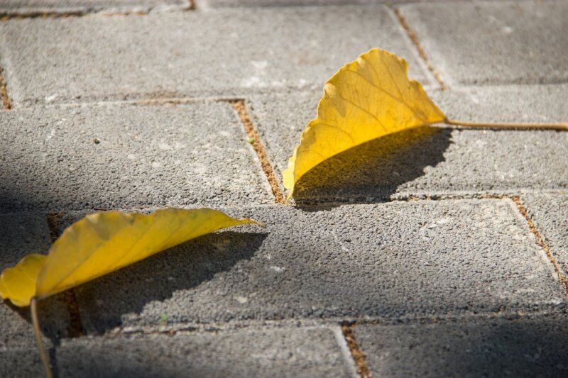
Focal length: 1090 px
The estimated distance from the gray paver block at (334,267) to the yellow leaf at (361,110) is 8 centimetres.
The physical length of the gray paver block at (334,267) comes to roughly 19 centimetres.
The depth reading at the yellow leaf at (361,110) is 50 centimetres.
